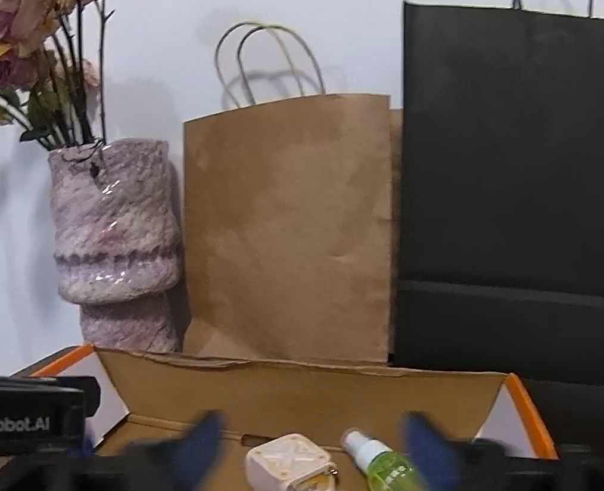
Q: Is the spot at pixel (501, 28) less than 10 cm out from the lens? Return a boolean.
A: False
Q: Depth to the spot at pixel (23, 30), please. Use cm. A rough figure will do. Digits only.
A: 28
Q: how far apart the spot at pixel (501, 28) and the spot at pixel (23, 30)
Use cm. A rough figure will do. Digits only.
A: 36
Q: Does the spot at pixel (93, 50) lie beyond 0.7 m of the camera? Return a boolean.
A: False
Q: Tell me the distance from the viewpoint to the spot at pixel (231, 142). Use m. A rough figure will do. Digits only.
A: 0.39
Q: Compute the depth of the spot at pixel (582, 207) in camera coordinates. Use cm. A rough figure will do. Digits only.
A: 25
